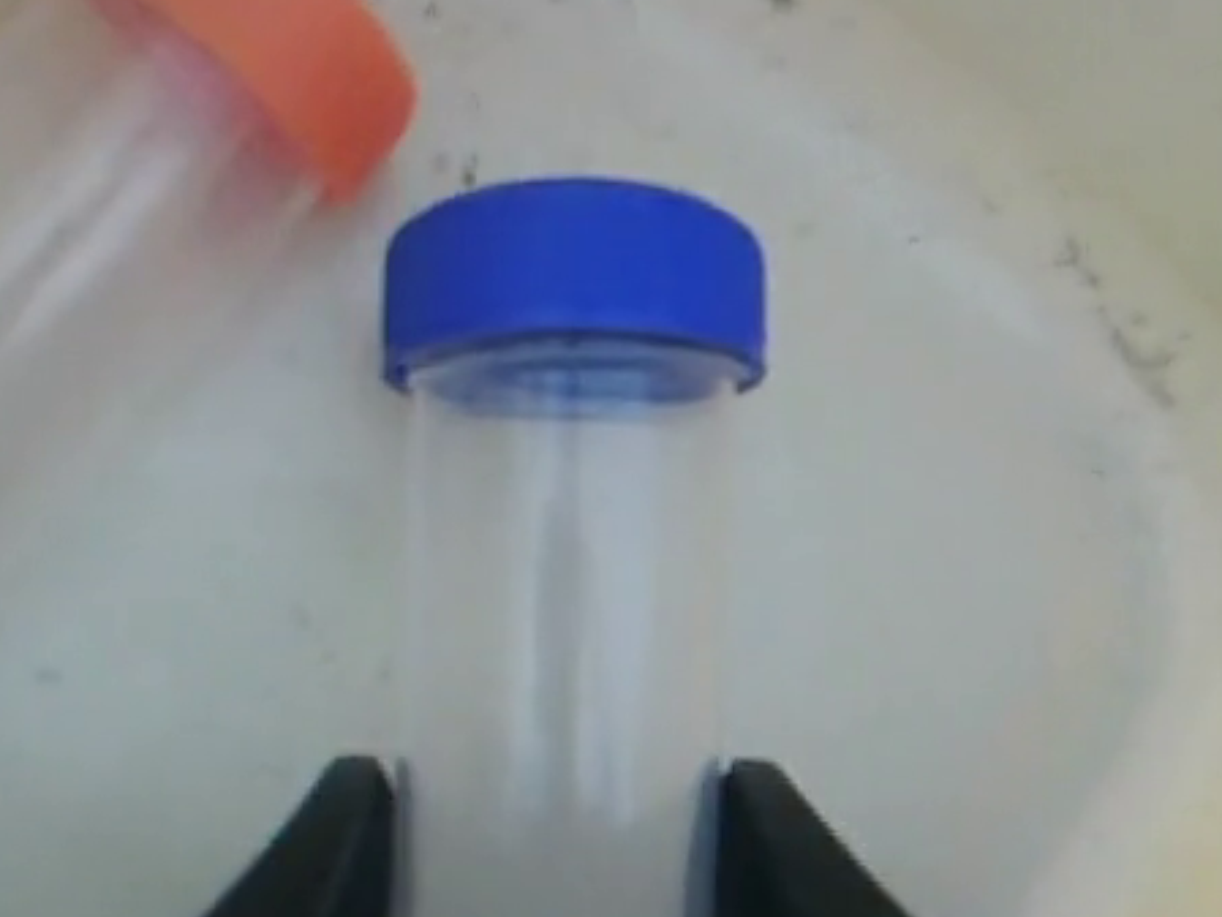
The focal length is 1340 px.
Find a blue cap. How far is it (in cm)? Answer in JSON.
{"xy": [602, 259], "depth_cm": 9.5}
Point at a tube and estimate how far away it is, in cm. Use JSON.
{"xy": [572, 317], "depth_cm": 9.4}
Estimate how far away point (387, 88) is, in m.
0.124
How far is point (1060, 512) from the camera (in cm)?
15.1
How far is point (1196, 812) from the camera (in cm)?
14.8
